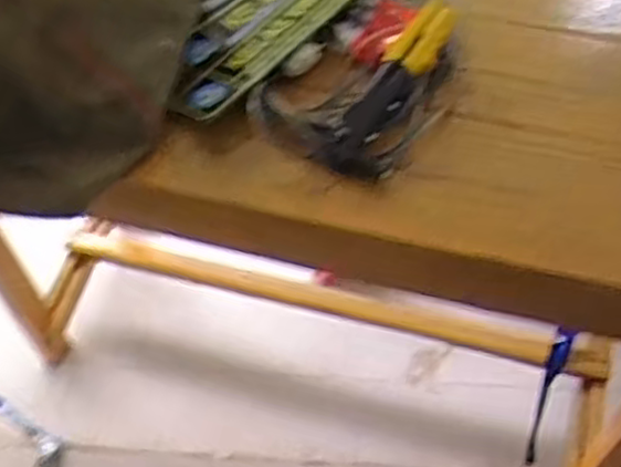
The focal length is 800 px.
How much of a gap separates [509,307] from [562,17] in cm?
39.7

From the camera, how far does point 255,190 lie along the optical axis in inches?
35.37

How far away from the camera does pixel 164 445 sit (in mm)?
1468

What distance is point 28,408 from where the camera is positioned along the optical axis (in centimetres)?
149.7

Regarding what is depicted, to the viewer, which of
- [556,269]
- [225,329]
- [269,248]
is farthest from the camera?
[225,329]

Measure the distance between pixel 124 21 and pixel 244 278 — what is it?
26.17 inches

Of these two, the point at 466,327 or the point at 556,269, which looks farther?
the point at 466,327

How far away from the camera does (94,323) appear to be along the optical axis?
5.135 feet

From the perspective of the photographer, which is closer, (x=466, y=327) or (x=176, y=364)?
(x=466, y=327)

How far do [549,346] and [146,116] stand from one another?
0.819 m

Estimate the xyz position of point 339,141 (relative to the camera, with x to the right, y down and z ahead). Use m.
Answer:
(0.033, -0.104, 0.914)

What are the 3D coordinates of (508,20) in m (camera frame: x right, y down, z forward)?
(0.253, -0.271, 1.043)

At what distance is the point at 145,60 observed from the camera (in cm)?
92.4

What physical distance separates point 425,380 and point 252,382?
1.127ft

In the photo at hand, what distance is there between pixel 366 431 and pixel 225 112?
813 millimetres

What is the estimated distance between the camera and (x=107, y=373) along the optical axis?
1.553 metres

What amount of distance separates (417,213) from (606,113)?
0.271 metres

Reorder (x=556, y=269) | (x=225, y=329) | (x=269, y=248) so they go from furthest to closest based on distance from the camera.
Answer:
(x=225, y=329), (x=269, y=248), (x=556, y=269)

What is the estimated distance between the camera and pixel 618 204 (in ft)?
2.914

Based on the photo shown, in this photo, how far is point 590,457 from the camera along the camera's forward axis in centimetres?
125.0

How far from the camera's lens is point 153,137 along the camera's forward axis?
3.116 feet

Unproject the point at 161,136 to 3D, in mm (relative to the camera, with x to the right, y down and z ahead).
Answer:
(-177, -115, 952)

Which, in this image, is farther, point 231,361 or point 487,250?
point 231,361
